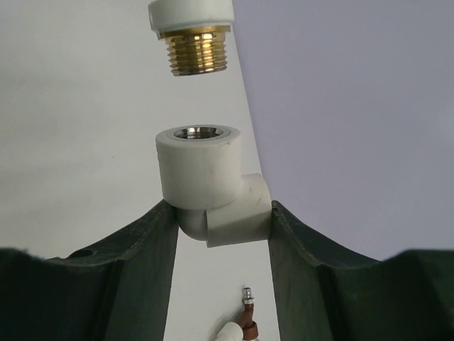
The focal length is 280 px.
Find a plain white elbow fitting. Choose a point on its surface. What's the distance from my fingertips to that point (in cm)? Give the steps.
Where the fingertips would meet: at (222, 203), depth ≈ 14.9 cm
Plain white elbow fitting: at (223, 205), depth ≈ 11.9 cm
Forward = object depth - fingertip depth = 11.9 - 14.9 = -3.0 cm
Right of the fingertips ≈ 0.1 cm
Down from the fingertips ≈ -0.3 cm
Total distance = √(forward² + right² + down²) = √((-3.0)² + 0.1² + (-0.3)²) = 3.0 cm
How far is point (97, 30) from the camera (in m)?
0.350
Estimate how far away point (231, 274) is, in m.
0.541
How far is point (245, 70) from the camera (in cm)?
70.2
